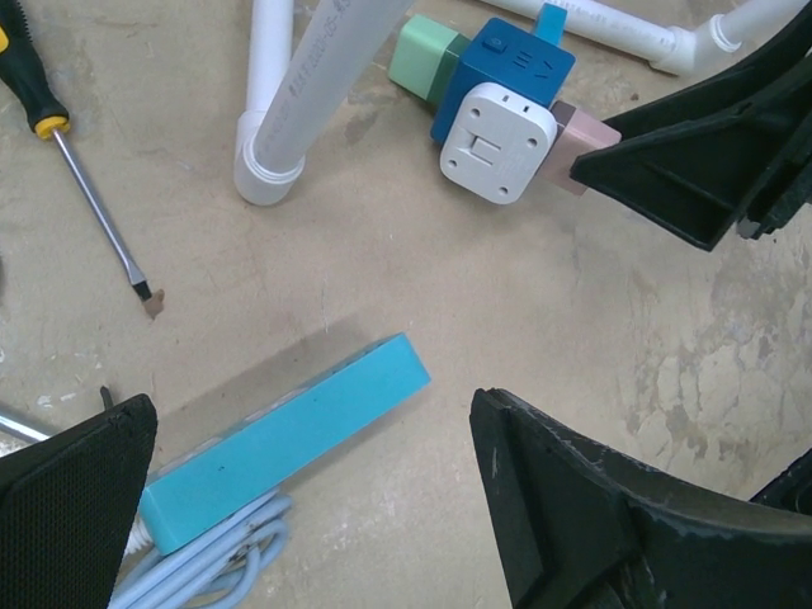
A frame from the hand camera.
Q: If I'm looking through this camera, how far away is the blue cube socket at pixel <509, 57>? Use a full sentence.
A: The blue cube socket at pixel <509, 57> has a depth from the camera of 12.4 inches.
Q: Camera-to-screwdriver at pixel <23, 66> range? Use a full sentence.
A: The z-distance from the camera to the screwdriver at pixel <23, 66> is 10.7 inches.
Q: What distance is the white plug from the camera at? Use a full sentence.
A: The white plug has a depth from the camera of 12.2 inches.
Q: I'm about to grab the white plug. How wide is it? Use a full sentence.
A: The physical width of the white plug comes out to 2.2 inches.
Q: Kindly provide the distance between the blue cube socket at pixel <509, 57> and the white pipe at pixel <321, 66>. Use a full sentence.
A: Going straight from the blue cube socket at pixel <509, 57> to the white pipe at pixel <321, 66> covers 6.6 inches.
